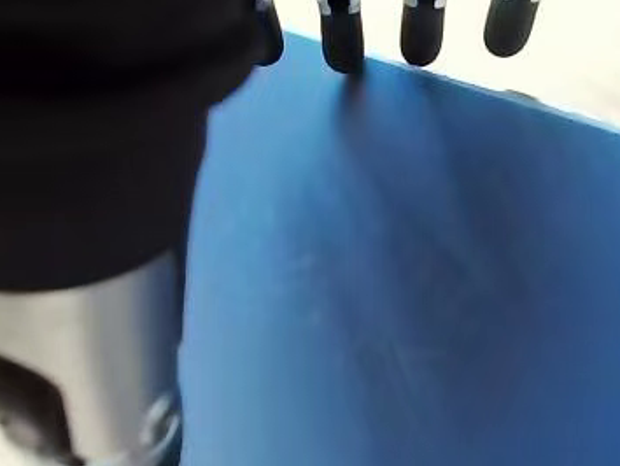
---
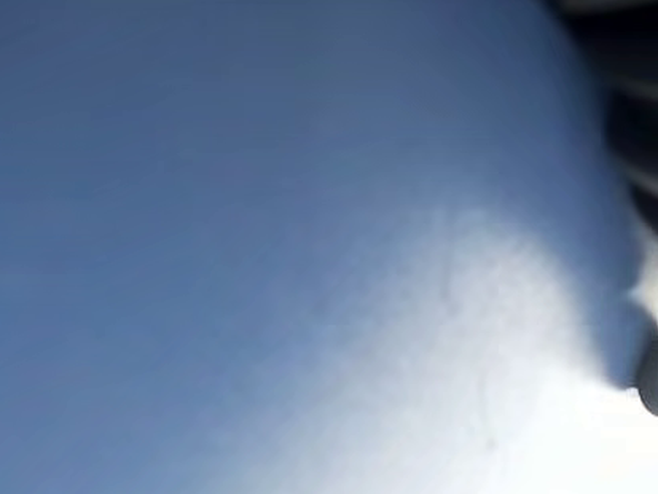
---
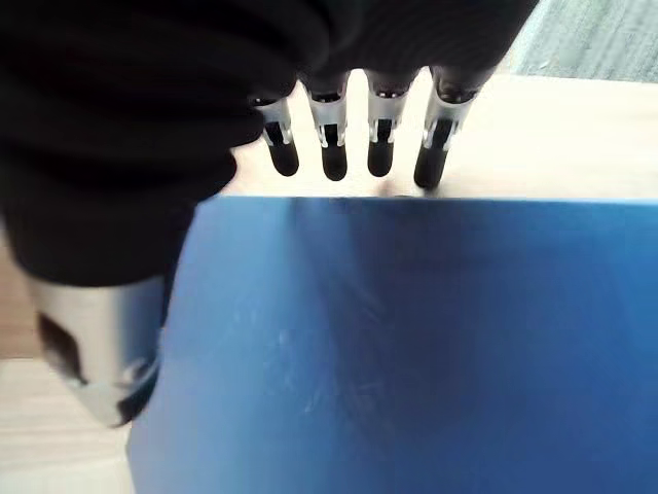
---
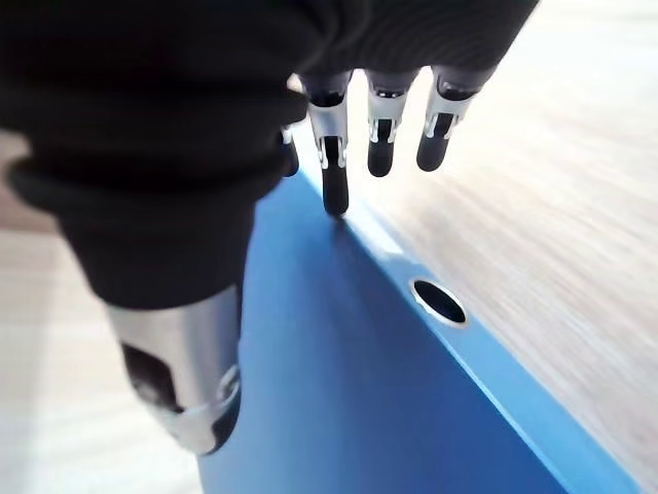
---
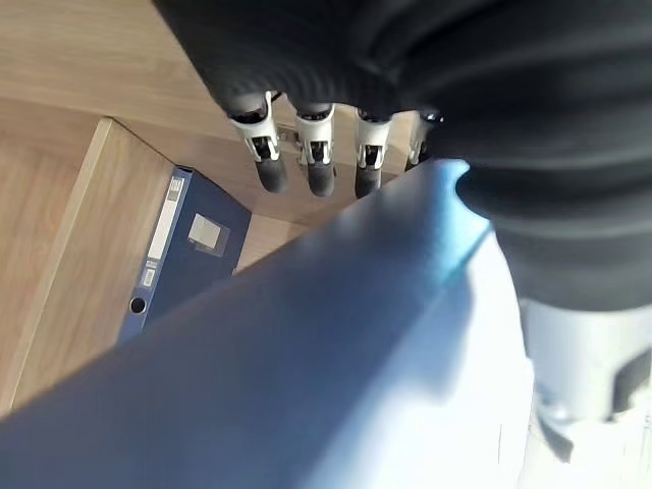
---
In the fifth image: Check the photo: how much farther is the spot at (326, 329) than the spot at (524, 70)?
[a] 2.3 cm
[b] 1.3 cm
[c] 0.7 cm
[a]

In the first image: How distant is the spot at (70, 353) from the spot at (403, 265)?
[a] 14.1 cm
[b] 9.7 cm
[b]

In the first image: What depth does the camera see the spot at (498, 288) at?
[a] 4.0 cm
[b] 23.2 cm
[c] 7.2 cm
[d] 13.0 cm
[d]

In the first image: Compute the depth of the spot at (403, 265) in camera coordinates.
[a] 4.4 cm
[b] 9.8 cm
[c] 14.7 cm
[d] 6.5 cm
[c]

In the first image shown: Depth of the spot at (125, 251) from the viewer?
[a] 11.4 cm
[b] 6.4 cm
[b]

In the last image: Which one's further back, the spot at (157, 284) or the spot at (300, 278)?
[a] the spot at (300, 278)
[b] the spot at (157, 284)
[b]

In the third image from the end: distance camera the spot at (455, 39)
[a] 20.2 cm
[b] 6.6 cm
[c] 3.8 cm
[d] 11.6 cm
[b]

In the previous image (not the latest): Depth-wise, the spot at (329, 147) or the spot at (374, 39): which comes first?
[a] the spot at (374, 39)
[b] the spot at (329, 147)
[a]

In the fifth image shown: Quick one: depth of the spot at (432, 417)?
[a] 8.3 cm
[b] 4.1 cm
[a]

